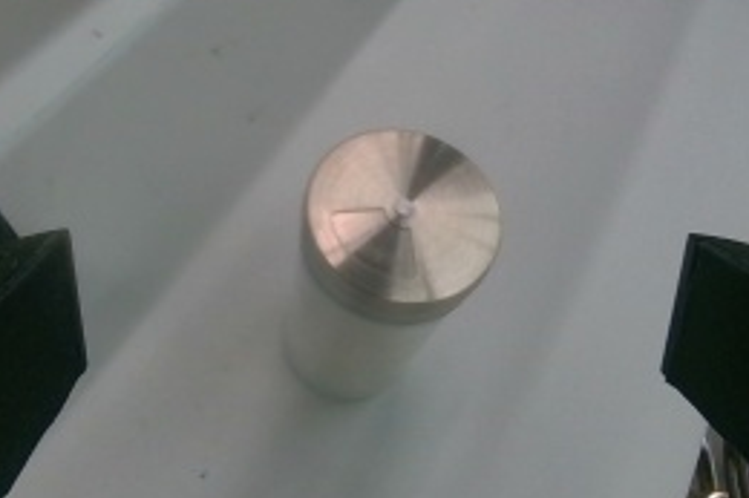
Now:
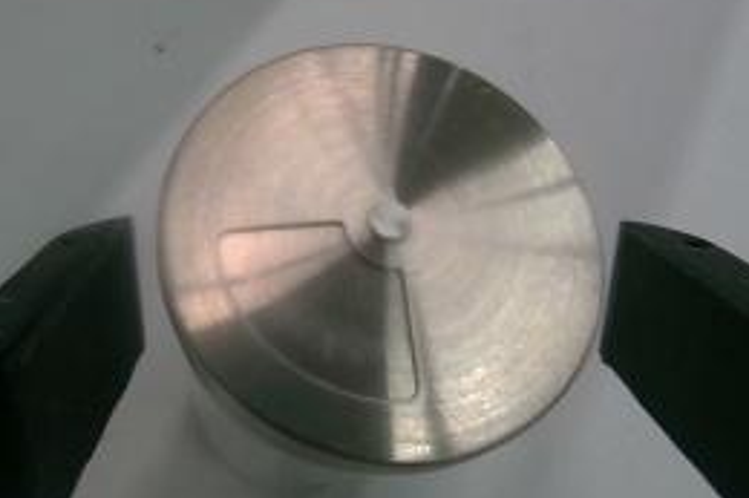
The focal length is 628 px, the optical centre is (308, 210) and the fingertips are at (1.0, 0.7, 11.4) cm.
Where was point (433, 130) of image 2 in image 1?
[427, 169]
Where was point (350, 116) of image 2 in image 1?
[386, 163]
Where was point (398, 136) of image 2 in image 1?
[410, 172]
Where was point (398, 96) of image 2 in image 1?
[411, 154]
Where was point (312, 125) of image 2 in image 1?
[368, 167]
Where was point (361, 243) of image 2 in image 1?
[391, 217]
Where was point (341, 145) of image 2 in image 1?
[382, 175]
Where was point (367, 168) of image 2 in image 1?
[394, 185]
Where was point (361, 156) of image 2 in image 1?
[391, 180]
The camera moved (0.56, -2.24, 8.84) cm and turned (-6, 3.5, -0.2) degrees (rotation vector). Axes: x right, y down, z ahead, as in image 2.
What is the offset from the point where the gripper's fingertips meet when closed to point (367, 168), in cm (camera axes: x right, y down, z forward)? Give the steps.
In image 1: (394, 185)
Lens distortion: small
Corrected for the turn = (394, 185) rotated by (6, -3.5, 0.2) degrees = (356, 119)
Disparity in y = 119 - 168 = -49 px
Pixels from centre = 119 - 210 = -91 px
Depth = (focal length · move down - pixels from centre · move ahead) / disparity = (628 · (-2.24) - (-91) · 8.84) / (-49) = (-1406.72 - (-804.44)) / (-49) = -602.28 / (-49) = 12.3 cm
Right of the camera = (x - centre x) · depth / focal length = (367 - 308) · 12.3 / 628 = 1.2 cm
Down from the camera = (y - centre y) · depth / focal length = (168 - 210) · 12.3 / 628 = -0.8 cm
Offset = (right, down, depth) - fingertips = (1.2, -0.8, 12.3) - (1.0, 0.7, 11.4) = (0.2, -1.5, 0.9) cm
Between the fingers? maybe
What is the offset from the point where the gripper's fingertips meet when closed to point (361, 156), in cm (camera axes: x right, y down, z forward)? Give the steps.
In image 1: (391, 180)
Lens distortion: small
Corrected for the turn = (391, 180) rotated by (6, -3.5, 0.2) degrees = (353, 114)
Disparity in y = 114 - 156 = -42 px
Pixels from centre = 114 - 210 = -96 px
Depth = (focal length · move down - pixels from centre · move ahead) / disparity = (628 · (-2.24) - (-96) · 8.84) / (-42) = (-1406.72 - (-848.64)) / (-42) = -558.08 / (-42) = 13.3 cm
Right of the camera = (x - centre x) · depth / focal length = (361 - 308) · 13.3 / 628 = 1.1 cm
Down from the camera = (y - centre y) · depth / focal length = (156 - 210) · 13.3 / 628 = -1.1 cm
Offset = (right, down, depth) - fingertips = (1.1, -1.1, 13.3) - (1.0, 0.7, 11.4) = (0.1, -1.8, 1.9) cm
Between the fingers? no
